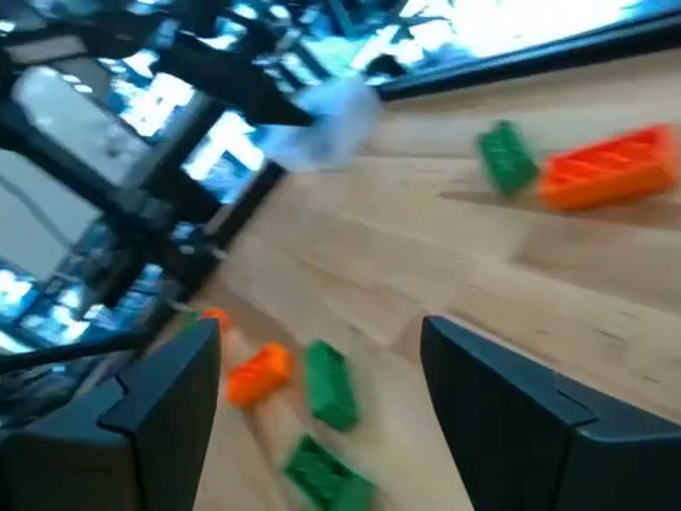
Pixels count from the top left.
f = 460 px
Measured along the approach axis, the fingertips are short of the green block @ column 508, row 161 by 24.6 cm.
The green block @ column 508, row 161 lies to the gripper's right.
